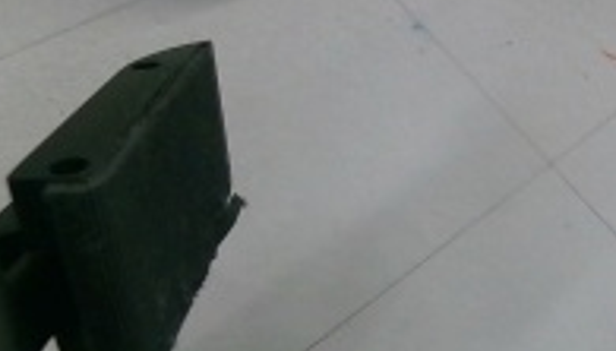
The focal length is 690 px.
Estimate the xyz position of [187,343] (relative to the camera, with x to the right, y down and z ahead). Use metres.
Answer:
(-0.022, 0.032, 0.139)

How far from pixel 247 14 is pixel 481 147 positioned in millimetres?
67

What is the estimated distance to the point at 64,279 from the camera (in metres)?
0.080

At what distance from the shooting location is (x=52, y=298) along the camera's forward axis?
0.081m

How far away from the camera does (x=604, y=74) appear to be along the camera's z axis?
173mm

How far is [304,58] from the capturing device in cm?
17.1

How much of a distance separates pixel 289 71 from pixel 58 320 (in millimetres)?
99

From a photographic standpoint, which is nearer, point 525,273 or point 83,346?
point 83,346

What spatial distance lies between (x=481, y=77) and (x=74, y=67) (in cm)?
9.6

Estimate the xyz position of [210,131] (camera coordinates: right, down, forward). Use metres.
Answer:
(-0.014, -0.007, 0.104)

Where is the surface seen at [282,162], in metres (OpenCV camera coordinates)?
(-0.005, -0.003, 0.158)

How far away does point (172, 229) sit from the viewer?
0.300ft

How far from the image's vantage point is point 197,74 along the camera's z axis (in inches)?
3.91

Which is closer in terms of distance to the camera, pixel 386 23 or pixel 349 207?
pixel 349 207

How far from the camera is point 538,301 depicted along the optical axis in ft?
0.471

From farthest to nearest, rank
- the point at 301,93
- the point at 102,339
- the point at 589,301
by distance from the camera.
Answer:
the point at 301,93, the point at 589,301, the point at 102,339

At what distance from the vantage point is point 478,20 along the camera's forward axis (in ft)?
0.588

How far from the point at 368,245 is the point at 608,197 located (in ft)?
0.197

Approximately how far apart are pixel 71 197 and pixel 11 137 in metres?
0.092

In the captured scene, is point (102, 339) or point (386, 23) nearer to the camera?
point (102, 339)

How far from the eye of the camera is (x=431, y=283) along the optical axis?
145mm

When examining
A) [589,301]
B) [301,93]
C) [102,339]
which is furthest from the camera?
[301,93]

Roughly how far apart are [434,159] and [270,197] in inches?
1.53
